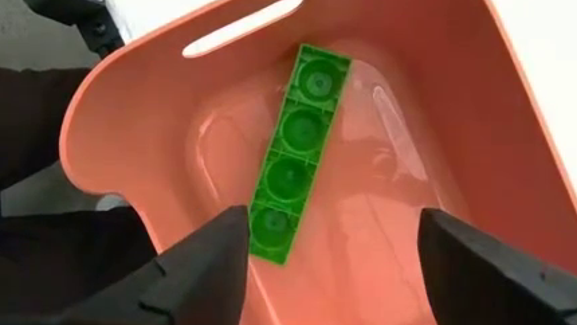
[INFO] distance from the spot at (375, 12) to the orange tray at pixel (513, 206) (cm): 12.6
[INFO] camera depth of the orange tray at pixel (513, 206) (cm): 22.4
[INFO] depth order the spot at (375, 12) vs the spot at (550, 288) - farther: spot at (375, 12)
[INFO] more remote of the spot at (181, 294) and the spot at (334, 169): spot at (334, 169)
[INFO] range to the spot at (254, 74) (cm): 28.3
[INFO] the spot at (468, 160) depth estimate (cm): 25.2
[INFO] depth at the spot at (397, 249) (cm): 29.4
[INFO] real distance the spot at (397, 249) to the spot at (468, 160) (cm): 7.9
